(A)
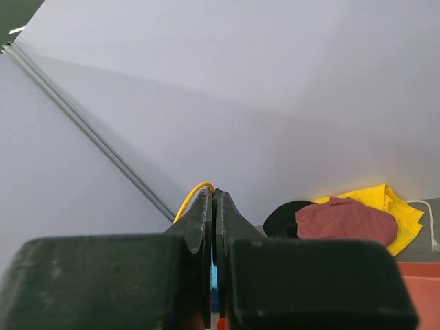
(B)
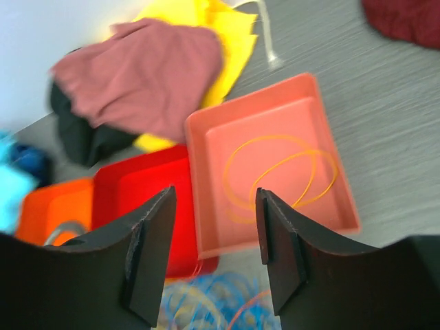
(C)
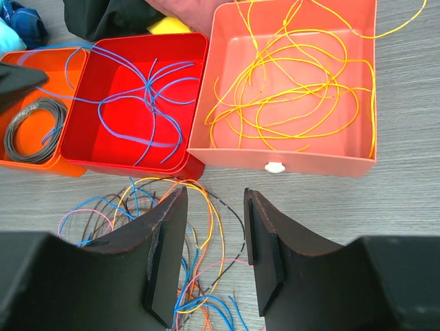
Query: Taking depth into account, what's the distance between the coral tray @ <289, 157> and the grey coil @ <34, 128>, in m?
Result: 0.434 metres
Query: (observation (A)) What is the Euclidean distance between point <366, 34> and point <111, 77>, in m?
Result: 0.641 metres
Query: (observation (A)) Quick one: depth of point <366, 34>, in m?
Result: 0.516 metres
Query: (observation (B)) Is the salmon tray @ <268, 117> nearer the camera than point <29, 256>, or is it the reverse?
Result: Point <29, 256>
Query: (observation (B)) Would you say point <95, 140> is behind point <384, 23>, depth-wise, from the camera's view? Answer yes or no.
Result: Yes
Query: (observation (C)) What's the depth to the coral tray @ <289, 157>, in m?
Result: 0.264 metres
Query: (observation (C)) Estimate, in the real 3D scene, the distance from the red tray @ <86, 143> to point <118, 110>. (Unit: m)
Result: 0.069 metres
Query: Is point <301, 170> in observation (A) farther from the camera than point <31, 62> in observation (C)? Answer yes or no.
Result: Yes
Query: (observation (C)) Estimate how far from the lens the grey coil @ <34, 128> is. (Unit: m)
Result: 0.455 metres
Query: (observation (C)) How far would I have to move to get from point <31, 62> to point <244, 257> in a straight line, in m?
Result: 0.472 metres
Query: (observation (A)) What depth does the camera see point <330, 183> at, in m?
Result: 0.780 metres
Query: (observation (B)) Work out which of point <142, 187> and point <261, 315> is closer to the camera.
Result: Point <261, 315>
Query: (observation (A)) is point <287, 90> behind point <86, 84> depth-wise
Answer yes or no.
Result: No
